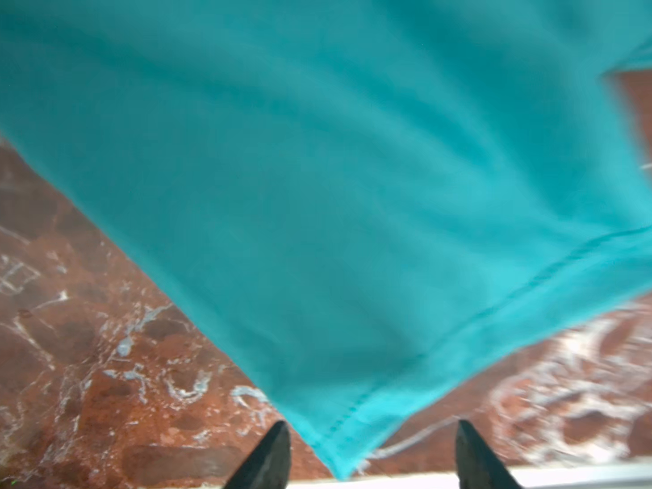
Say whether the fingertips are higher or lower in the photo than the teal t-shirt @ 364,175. lower
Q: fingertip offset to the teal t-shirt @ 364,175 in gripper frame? left 0.0in, up 2.7in, forward 1.3in
